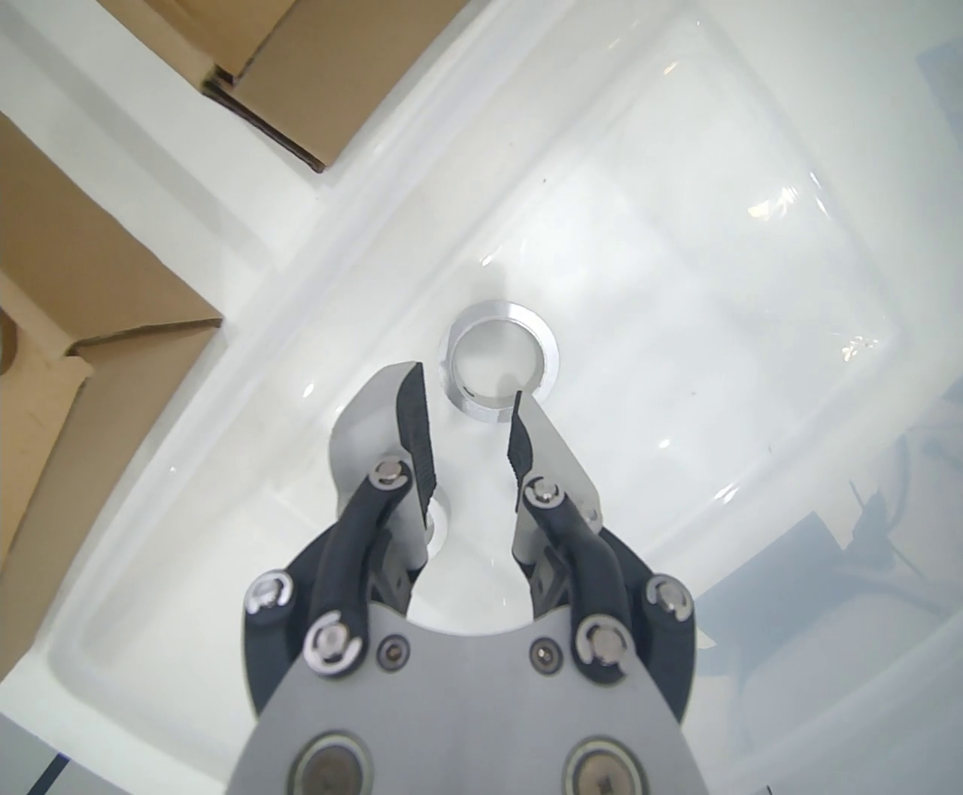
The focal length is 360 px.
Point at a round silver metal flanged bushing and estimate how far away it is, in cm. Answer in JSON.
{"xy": [479, 406], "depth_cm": 16.5}
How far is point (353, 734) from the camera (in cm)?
4.9
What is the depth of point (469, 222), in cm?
14.3
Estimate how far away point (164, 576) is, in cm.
19.7
